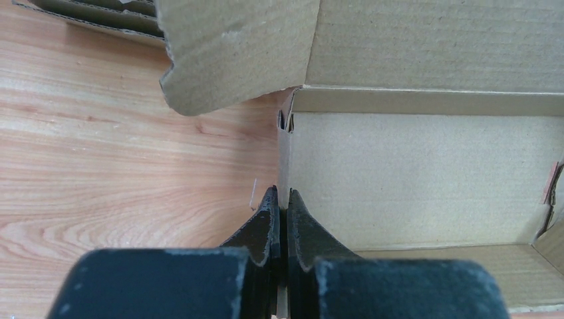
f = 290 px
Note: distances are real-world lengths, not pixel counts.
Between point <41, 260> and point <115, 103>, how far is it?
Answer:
11.5 centimetres
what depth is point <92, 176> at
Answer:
19.9 centimetres
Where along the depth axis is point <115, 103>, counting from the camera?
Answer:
21.5 centimetres
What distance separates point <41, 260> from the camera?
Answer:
17.9 centimetres
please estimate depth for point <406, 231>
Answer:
18.3 centimetres
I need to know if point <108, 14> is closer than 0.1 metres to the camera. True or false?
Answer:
false
